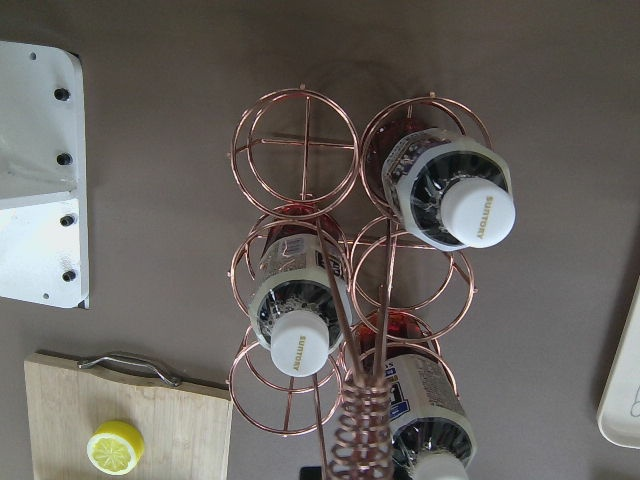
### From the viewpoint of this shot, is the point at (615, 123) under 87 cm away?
Yes.

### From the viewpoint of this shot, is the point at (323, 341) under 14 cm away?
No.

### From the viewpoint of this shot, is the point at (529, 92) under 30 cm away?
No.

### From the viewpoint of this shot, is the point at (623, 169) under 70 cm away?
Yes.

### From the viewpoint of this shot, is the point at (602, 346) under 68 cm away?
Yes.

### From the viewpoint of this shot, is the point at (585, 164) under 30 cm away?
No.

